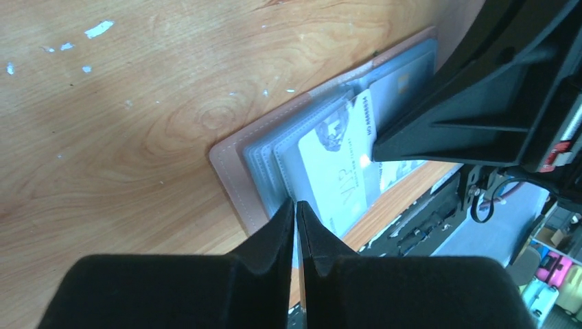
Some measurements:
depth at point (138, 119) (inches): 4.3
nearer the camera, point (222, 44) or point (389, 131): point (222, 44)
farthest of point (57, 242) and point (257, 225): point (257, 225)
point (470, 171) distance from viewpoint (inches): 12.3
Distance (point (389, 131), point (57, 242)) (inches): 6.5
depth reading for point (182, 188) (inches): 5.2
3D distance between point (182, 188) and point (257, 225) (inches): 2.0
